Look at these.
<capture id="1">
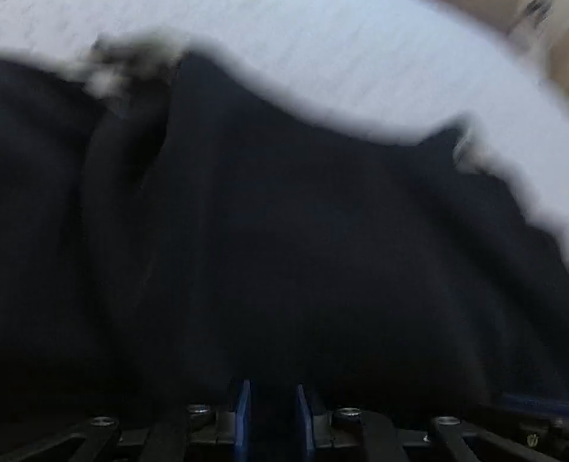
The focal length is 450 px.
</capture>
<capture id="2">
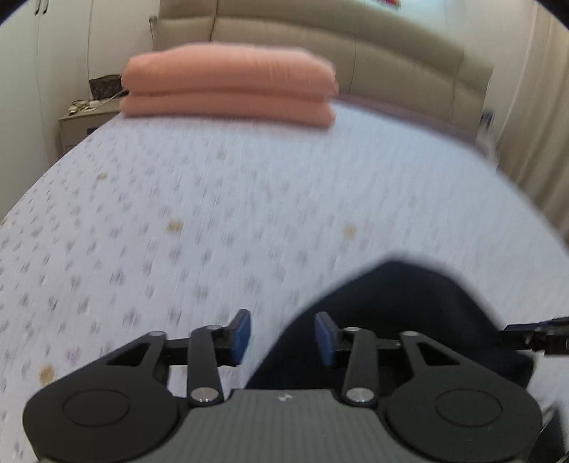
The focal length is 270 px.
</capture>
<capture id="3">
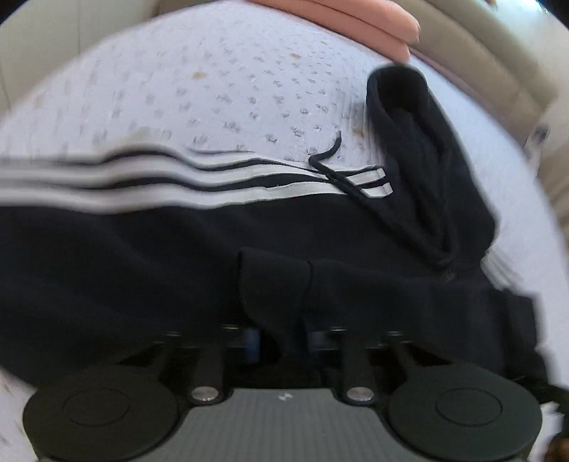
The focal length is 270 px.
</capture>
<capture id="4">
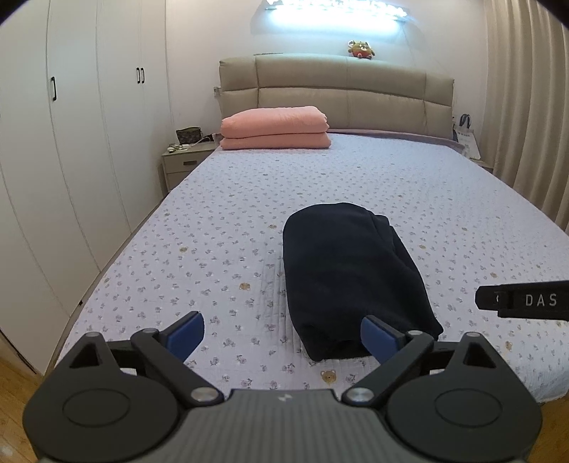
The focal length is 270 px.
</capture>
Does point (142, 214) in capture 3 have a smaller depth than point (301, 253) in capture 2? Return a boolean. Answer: true
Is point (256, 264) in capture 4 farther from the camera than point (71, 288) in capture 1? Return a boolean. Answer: true
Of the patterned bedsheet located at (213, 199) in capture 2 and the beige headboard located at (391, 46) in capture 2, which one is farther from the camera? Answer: the beige headboard
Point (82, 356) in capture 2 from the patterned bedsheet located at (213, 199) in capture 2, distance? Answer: 24.9cm
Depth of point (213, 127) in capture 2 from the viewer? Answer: 52.5cm
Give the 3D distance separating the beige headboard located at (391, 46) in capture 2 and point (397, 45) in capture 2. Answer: 3.6cm
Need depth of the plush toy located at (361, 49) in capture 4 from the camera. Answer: 161.0cm
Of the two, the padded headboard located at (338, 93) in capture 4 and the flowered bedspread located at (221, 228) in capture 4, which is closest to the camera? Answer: the flowered bedspread
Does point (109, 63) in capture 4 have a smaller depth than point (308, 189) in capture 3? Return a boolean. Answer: false
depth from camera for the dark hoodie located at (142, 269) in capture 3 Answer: 13.7cm
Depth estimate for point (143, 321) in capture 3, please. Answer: 13.0cm
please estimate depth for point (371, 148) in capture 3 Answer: 33.9cm
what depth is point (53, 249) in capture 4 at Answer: 89.4cm
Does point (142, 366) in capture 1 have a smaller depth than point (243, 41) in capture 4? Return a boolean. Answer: true
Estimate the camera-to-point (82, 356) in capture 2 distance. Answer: 16.9cm
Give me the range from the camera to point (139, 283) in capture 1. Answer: 16.4cm
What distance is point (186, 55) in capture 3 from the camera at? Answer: 31.7cm
